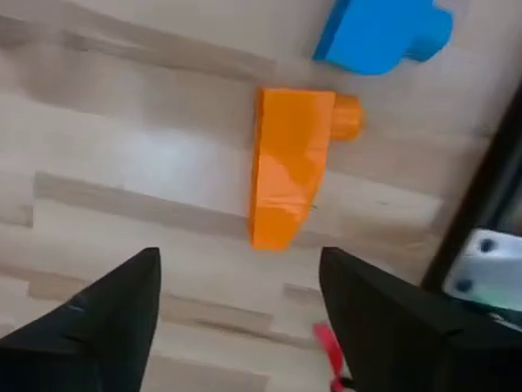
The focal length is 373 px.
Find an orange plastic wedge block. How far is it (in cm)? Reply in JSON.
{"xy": [291, 162], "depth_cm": 21.4}
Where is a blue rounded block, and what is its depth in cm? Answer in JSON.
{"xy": [380, 33], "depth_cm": 19.0}
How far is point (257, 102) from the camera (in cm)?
23.2
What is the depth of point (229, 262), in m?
0.27
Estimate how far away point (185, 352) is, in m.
0.30
